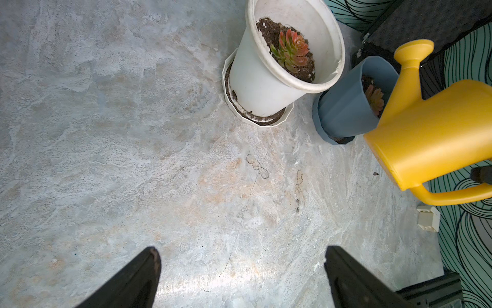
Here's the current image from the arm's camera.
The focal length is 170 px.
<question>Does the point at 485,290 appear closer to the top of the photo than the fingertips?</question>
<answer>No.</answer>
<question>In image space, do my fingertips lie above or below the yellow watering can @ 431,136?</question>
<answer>Below.</answer>
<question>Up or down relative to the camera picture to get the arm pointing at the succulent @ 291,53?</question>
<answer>up</answer>
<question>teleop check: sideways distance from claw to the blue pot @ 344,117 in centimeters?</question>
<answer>20.9 to the right</answer>
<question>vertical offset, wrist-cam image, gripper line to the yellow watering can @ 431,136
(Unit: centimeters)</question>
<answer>2.0 up</answer>
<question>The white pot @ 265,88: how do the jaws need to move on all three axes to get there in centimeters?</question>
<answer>3.4 to the right, 5.6 up and 21.4 forward</answer>
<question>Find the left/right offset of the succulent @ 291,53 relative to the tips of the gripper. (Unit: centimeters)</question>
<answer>7.6 to the right</answer>
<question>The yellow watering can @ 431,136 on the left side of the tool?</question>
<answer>No.</answer>
